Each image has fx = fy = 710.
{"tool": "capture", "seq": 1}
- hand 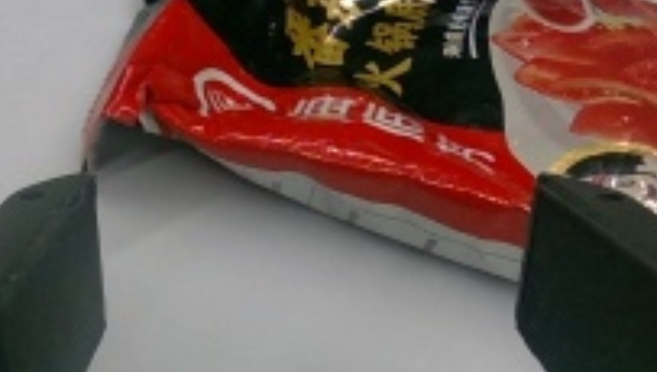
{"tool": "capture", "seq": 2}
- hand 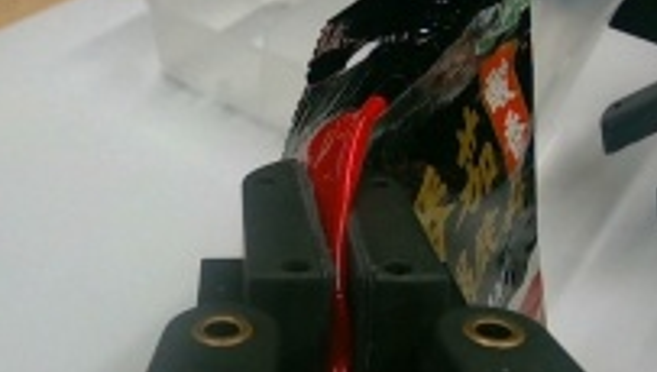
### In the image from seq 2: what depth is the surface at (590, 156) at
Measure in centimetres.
Looks like 41.7 cm.

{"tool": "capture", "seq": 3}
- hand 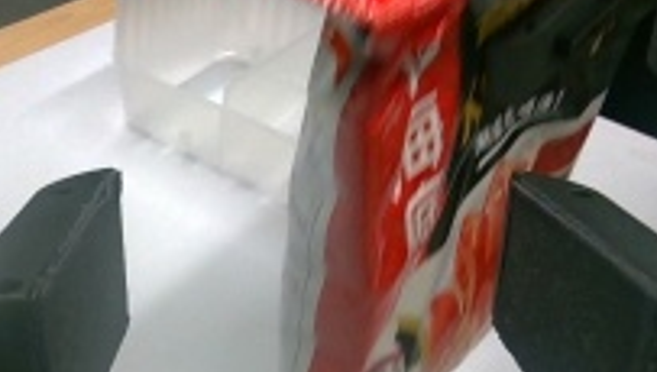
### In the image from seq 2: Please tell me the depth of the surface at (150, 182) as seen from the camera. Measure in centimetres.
It's roughly 35.8 cm from the lens.

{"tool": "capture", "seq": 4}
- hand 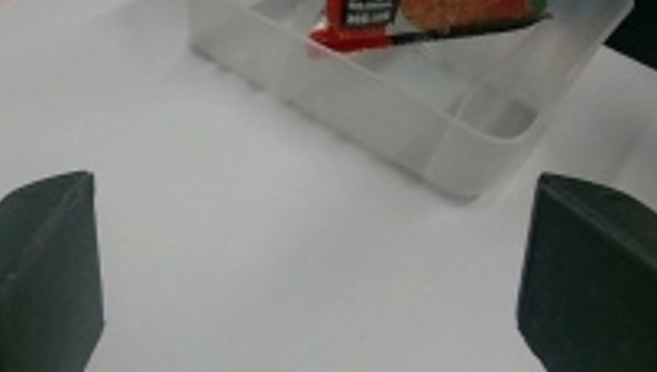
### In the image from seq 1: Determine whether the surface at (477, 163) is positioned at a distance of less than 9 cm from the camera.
no

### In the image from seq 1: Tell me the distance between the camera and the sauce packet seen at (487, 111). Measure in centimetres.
I'd say 20.6 cm.

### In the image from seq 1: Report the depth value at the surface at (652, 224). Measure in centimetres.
That's 9.2 cm.

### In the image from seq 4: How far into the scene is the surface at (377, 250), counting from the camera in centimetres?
36.5 cm from the camera.

